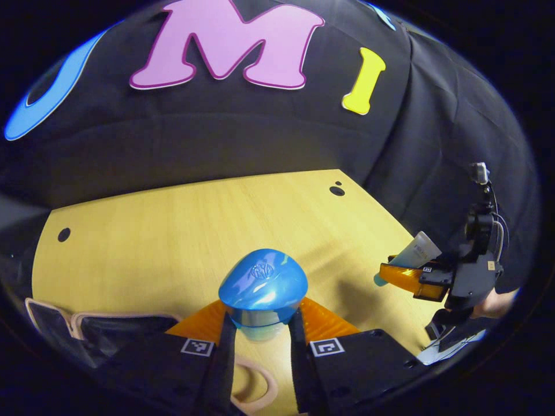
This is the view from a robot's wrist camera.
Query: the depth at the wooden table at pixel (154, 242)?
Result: About 35.7 centimetres from the camera.
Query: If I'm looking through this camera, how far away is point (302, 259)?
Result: 40.7 centimetres from the camera.
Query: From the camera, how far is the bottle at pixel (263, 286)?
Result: Estimated at 8.8 centimetres.
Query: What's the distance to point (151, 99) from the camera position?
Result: Estimated at 23.7 centimetres.
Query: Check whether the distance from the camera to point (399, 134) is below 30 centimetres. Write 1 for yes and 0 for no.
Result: 0
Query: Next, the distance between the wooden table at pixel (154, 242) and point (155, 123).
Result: Straight line: 30.1 centimetres.
